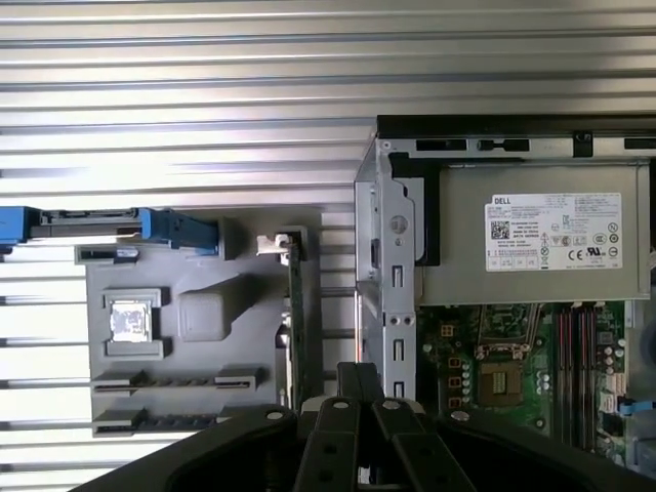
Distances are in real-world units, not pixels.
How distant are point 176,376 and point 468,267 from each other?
0.935 ft

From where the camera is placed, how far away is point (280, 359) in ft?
0.990

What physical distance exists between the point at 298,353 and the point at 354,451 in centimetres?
23.9

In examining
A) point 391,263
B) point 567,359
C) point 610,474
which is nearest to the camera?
point 610,474

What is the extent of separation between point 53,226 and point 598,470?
260 mm

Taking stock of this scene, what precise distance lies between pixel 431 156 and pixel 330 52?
0.218 meters

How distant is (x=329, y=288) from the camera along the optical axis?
0.380 meters

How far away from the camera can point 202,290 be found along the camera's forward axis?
0.242 m

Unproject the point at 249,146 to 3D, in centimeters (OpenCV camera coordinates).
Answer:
(-7.4, -9.7, 37.8)

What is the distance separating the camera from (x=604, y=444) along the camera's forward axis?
36.9 cm

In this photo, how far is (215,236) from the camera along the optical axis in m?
0.334

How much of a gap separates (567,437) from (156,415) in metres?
0.378

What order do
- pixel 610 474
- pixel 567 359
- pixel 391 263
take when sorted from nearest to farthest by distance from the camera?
pixel 610 474 < pixel 391 263 < pixel 567 359

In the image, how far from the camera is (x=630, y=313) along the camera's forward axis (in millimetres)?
376

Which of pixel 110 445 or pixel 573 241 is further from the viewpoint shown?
pixel 110 445

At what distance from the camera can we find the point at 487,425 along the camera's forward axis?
3.98 inches

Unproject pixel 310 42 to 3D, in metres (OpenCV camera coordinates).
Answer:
(-0.017, -0.194, 0.376)

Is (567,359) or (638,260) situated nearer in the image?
(638,260)

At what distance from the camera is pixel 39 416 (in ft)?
1.248

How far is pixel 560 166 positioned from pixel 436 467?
0.657ft

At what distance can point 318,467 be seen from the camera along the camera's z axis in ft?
0.265

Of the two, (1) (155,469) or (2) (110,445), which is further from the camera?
(2) (110,445)

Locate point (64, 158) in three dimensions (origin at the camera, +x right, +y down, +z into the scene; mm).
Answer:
(-249, -86, 378)
